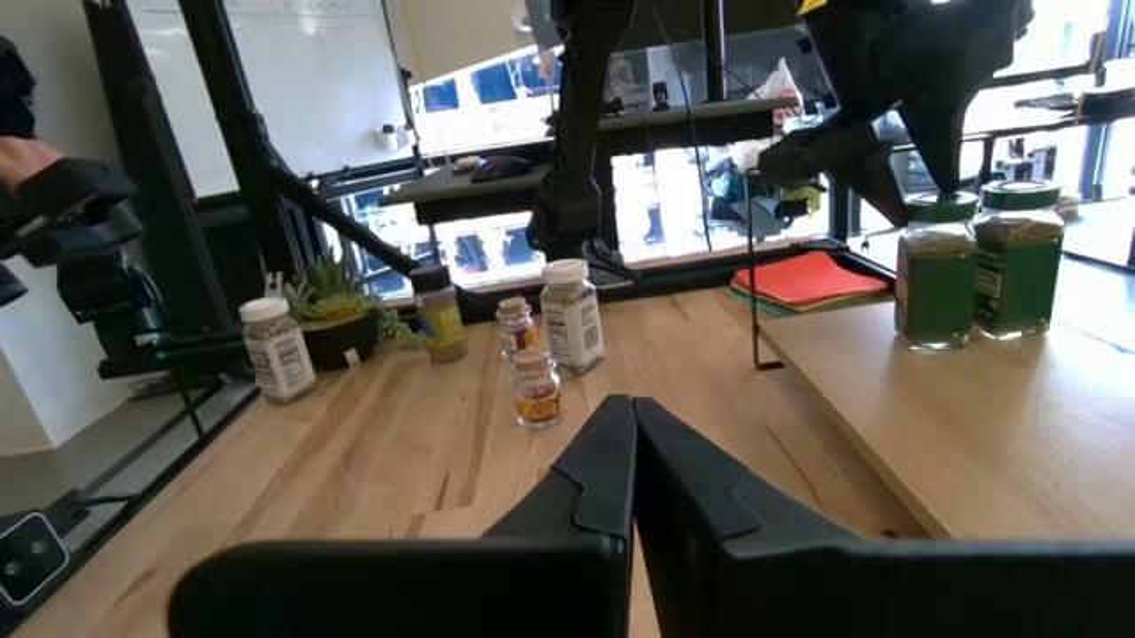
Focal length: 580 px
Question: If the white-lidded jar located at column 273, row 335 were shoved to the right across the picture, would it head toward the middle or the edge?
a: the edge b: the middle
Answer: b: the middle

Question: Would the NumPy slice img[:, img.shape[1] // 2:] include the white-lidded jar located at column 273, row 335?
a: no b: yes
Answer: a: no

